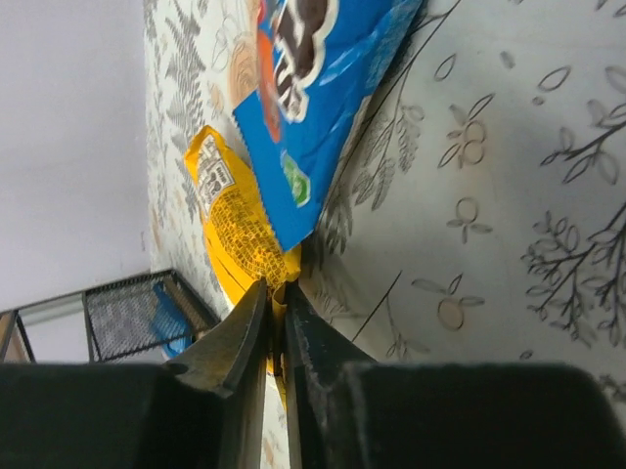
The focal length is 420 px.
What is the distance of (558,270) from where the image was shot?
0.265ft

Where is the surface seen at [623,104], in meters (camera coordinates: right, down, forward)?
(0.046, -0.019, 0.066)

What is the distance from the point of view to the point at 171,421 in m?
0.041

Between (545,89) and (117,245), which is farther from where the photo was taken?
(117,245)

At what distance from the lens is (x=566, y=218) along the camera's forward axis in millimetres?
77

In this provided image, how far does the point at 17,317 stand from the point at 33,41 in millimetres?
242

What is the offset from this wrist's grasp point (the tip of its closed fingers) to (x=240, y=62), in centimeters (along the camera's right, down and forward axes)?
(-1.8, -9.5, 3.3)

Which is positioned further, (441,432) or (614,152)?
(614,152)

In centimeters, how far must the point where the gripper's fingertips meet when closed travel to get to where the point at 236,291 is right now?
1.5

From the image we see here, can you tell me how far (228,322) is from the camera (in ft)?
0.329

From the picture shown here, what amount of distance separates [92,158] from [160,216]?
0.105 meters

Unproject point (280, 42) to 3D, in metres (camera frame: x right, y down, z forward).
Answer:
(-0.008, -0.046, 0.101)

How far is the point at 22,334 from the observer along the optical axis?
368mm

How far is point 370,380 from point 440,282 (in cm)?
7.7

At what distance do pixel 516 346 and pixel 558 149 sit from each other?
0.042 metres

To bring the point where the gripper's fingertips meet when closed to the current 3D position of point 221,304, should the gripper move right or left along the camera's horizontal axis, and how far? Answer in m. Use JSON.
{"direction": "left", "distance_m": 0.055}

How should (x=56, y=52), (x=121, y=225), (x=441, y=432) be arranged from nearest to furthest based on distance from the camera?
(x=441, y=432), (x=56, y=52), (x=121, y=225)

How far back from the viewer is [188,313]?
0.347m

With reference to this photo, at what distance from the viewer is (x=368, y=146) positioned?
0.394ft

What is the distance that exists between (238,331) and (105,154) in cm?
44.3

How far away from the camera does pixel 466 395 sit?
0.032m

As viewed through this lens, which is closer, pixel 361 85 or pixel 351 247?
pixel 361 85

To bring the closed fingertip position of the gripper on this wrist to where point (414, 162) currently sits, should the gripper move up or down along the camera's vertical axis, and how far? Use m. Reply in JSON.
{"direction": "up", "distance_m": 0.038}

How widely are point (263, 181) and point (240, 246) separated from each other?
2.7 cm

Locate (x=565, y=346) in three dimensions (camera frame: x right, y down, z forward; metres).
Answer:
(0.047, 0.021, 0.083)

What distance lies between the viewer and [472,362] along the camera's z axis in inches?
4.12

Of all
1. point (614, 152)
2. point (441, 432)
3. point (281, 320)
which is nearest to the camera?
point (441, 432)
